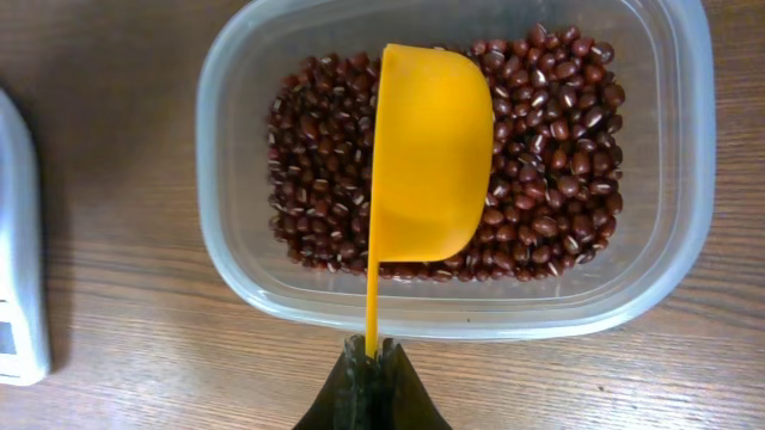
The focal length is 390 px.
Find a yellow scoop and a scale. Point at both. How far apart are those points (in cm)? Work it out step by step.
Yellow scoop: at (434, 131), depth ≈ 10.3 cm
Scale: at (25, 356), depth ≈ 25.9 cm
Offset in the image plane ≈ 27.8 cm
Depth offset = 25.9 - 10.3 = 15.6 cm
Distance = sqrt(offset in the image plane^2 + depth offset^2) = sqrt(27.8^2 + 15.6^2) = 31.9 cm
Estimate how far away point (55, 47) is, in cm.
27.2
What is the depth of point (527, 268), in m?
0.140
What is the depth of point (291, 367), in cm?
21.9
